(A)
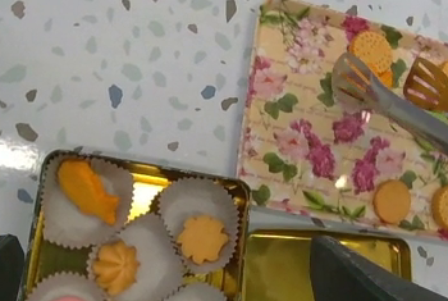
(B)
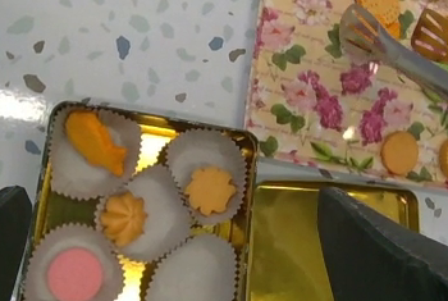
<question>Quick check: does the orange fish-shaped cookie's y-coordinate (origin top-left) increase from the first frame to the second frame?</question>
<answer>no</answer>
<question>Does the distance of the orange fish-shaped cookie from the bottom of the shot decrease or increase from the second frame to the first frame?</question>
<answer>decrease</answer>
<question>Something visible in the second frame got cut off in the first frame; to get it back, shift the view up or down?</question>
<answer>down</answer>
